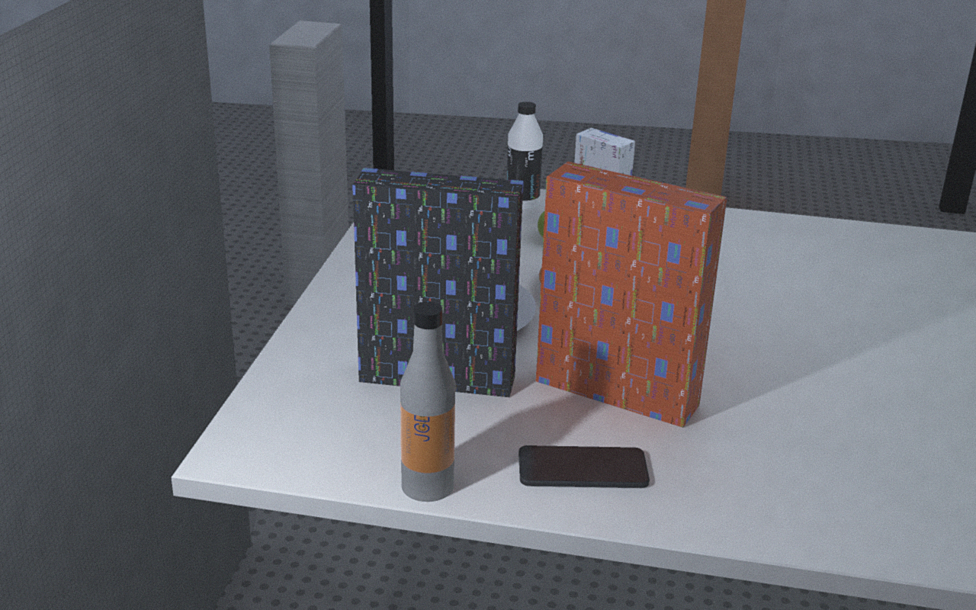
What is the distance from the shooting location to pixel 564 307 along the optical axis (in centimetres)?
148.5

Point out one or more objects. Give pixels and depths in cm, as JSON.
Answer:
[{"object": "box", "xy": [627, 290], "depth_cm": 142.9}]

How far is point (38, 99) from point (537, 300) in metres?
0.748

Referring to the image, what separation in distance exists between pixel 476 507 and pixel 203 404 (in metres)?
1.121

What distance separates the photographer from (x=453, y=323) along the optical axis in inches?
58.37

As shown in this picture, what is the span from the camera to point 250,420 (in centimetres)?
146.3

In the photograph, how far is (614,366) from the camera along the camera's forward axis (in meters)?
1.485

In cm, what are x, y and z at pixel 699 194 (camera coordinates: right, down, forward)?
(24.6, -12.8, 138.1)

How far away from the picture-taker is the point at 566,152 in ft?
15.895

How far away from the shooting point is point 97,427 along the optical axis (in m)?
1.885

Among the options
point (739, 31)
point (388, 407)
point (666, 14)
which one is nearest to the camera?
point (388, 407)

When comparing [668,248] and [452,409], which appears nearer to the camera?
[452,409]

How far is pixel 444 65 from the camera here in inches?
200.74

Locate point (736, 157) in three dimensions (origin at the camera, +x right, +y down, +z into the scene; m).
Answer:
(1.013, -0.602, 4.849)

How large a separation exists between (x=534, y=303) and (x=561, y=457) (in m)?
0.356

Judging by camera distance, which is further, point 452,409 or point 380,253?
point 380,253

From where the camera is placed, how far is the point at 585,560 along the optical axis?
2.657 m

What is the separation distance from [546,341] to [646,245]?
20.7cm
